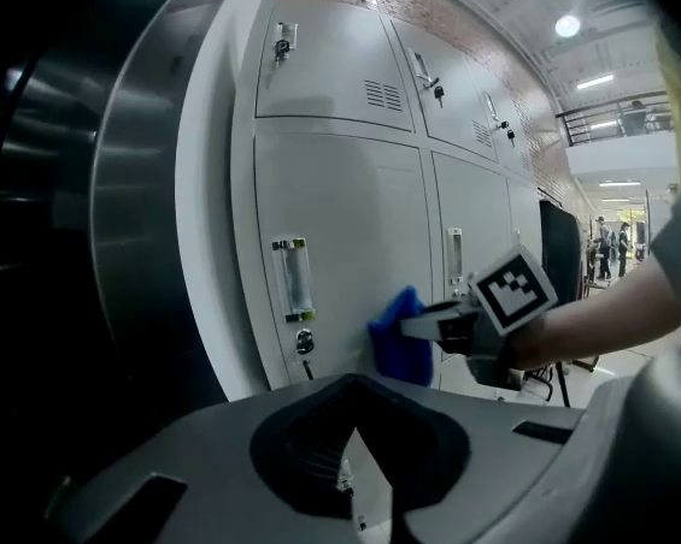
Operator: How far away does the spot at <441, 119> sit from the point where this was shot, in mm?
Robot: about 282 mm
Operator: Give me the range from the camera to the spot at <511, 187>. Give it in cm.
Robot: about 36.4 cm
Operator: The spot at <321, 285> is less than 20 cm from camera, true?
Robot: nope
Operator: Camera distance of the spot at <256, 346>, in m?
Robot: about 0.241 m
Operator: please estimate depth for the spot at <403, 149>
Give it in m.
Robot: about 0.263 m
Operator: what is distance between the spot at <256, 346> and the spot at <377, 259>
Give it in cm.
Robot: about 21.9 cm
